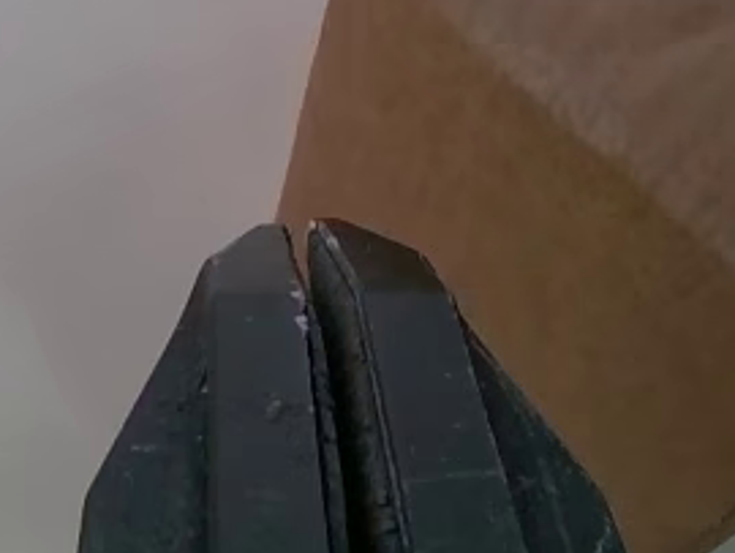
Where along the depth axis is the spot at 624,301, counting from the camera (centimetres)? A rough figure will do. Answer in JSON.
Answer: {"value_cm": 10}
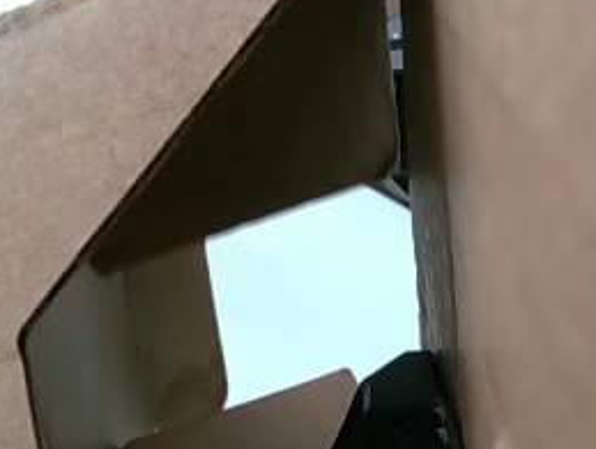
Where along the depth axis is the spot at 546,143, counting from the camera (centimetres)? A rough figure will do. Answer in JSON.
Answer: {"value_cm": 5}
